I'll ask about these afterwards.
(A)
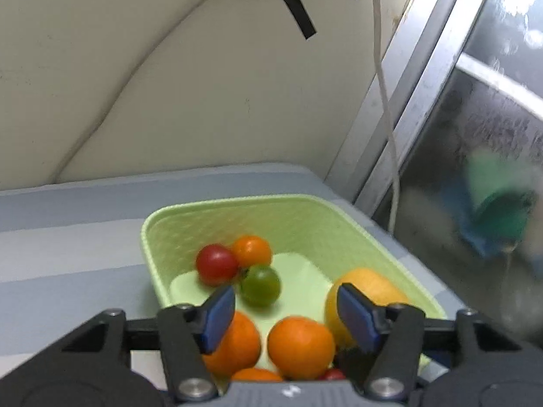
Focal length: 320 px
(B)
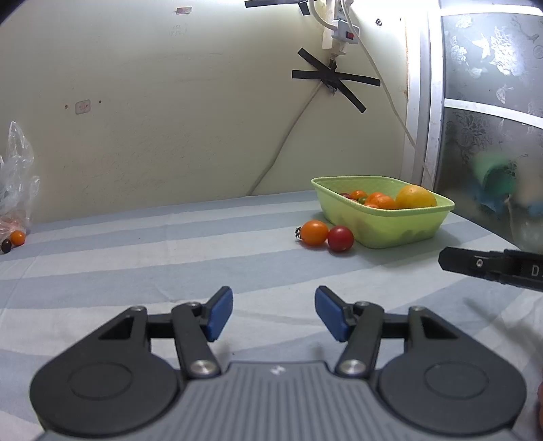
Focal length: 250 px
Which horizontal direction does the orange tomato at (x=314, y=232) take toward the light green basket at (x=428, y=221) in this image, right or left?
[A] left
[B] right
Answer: B
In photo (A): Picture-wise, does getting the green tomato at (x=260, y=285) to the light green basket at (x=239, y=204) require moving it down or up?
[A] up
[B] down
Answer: A
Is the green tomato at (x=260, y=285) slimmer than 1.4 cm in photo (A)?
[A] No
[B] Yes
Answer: A
